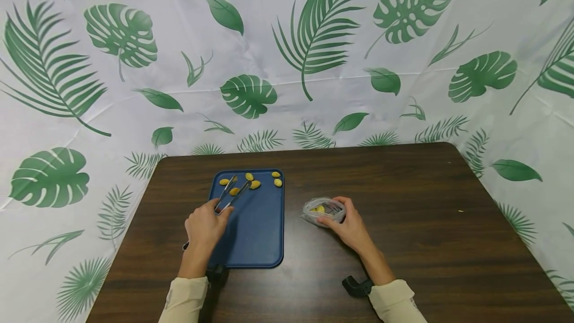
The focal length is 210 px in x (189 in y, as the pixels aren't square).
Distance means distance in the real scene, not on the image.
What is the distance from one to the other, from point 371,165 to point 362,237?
30.2cm

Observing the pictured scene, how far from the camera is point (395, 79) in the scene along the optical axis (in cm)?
54.5

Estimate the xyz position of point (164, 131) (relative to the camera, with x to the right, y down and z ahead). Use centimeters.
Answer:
(-36.8, -10.5, 66.0)

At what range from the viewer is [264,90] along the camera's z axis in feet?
1.85

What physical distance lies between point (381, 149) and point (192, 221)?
0.63 m

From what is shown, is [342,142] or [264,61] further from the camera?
[342,142]

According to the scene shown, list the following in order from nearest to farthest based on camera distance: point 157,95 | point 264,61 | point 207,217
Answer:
point 207,217, point 264,61, point 157,95

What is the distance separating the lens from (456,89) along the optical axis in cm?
58.6

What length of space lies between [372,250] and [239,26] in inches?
23.37

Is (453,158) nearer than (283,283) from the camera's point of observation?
No

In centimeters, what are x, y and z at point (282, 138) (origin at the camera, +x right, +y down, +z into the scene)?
(-0.7, -8.6, 71.0)

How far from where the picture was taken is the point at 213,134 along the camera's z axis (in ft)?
2.27

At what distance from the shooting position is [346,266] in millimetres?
503

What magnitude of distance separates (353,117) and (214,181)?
1.564 ft

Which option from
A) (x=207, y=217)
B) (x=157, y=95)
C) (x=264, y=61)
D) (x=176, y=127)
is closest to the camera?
(x=207, y=217)

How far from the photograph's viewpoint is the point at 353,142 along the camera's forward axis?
2.394 feet

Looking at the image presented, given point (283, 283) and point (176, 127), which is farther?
point (176, 127)

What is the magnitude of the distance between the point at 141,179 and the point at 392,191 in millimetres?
774

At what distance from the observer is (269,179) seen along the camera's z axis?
65.9 centimetres

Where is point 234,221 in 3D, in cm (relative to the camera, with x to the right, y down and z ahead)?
(-13.9, 18.2, 59.3)

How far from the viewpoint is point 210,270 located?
1.543 ft

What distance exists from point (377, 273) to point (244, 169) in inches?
18.23

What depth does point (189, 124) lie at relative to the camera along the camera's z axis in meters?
0.66
